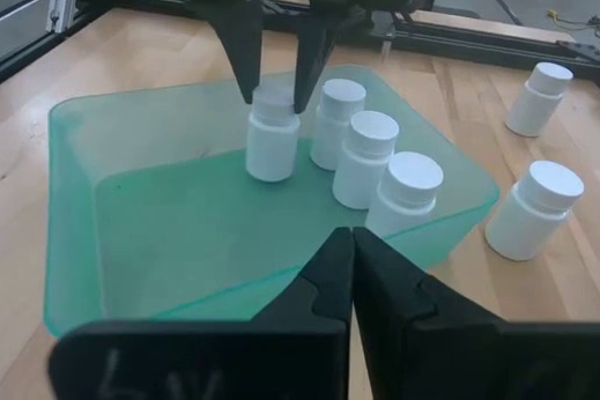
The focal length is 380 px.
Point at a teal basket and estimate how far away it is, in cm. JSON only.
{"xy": [183, 239], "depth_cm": 26.6}
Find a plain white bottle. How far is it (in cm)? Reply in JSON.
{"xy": [532, 213], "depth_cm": 25.8}
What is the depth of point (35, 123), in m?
0.341
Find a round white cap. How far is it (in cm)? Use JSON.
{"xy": [550, 185], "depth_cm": 24.8}
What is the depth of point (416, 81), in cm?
48.4
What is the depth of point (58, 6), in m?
0.472
